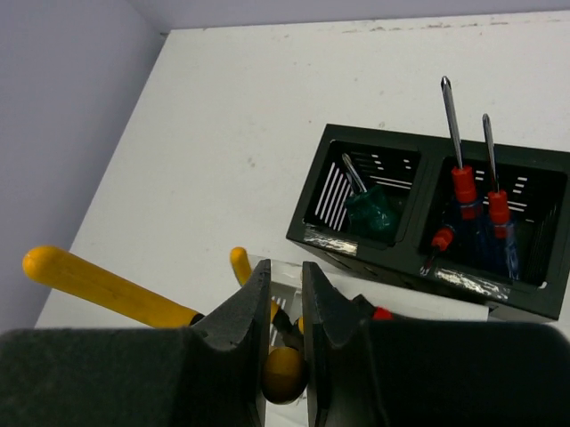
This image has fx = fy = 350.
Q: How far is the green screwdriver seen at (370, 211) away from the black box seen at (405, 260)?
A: 70 mm.
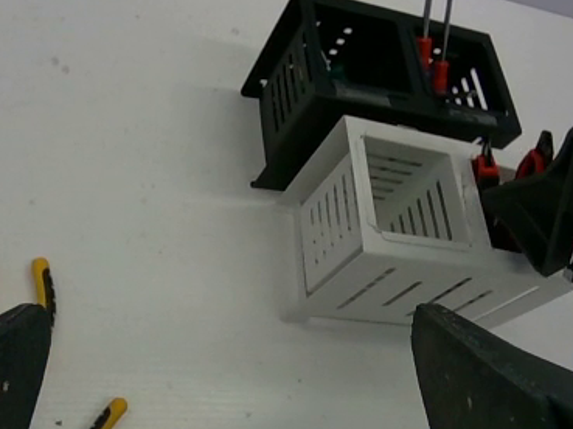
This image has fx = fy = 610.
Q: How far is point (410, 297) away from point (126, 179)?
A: 237 mm.
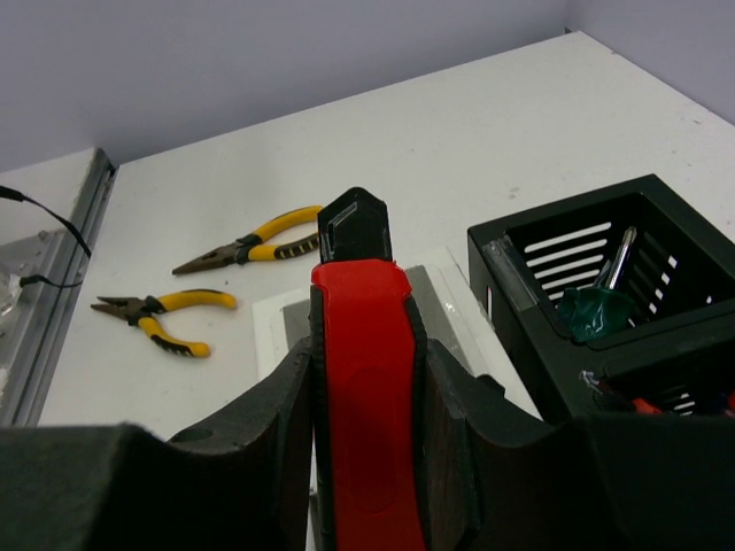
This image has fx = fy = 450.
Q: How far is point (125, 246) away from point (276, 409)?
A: 497 mm.
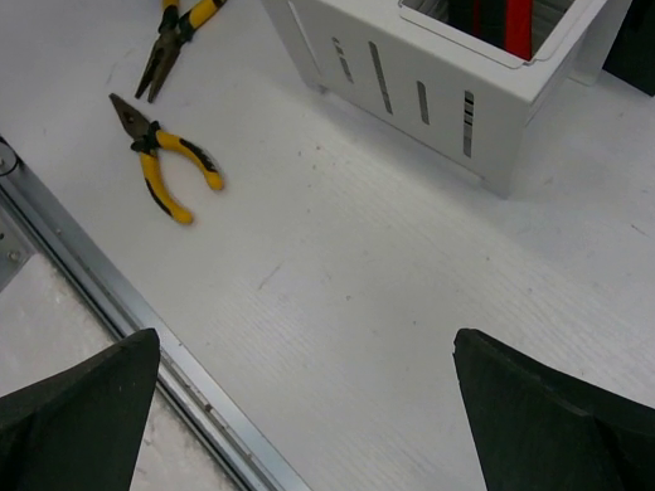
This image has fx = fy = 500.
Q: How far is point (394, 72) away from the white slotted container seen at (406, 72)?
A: 10 mm.
